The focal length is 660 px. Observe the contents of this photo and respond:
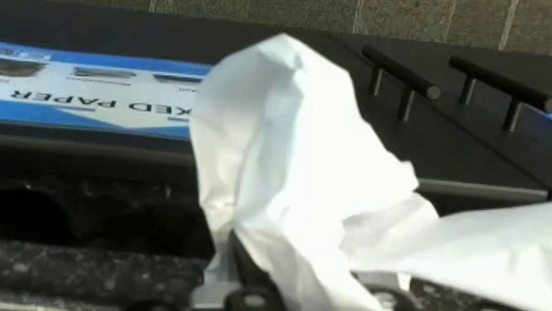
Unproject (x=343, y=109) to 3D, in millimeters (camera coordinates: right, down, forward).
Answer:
(14, -10, 146)

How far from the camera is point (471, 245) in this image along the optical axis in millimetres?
150

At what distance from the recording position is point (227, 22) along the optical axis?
91.9 centimetres

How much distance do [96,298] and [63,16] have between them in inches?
24.40

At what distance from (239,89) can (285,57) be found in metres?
0.013

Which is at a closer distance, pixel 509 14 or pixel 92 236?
pixel 92 236

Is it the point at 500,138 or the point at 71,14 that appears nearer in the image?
the point at 500,138

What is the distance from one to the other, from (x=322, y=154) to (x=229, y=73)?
3.1 cm

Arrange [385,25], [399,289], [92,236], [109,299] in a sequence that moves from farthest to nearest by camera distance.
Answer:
[385,25]
[92,236]
[109,299]
[399,289]

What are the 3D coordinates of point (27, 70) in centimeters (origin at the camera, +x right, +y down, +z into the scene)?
(-18.4, -6.4, 46.6)

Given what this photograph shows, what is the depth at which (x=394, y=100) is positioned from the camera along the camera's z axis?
54.4cm

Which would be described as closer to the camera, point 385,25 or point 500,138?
point 500,138

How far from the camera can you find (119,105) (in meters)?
0.413

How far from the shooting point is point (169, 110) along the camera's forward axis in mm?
417

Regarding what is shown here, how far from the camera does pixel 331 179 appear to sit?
0.140 m

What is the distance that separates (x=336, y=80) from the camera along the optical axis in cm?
14.6

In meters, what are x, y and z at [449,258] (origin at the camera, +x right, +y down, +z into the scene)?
(0.036, 0.022, 0.146)

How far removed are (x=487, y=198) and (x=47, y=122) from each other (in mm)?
248

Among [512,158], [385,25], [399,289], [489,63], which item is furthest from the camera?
[385,25]

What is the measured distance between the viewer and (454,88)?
24.73 inches

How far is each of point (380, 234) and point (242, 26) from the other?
2.536ft

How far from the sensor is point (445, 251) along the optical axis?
0.486ft

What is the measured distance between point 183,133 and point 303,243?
25.4 centimetres
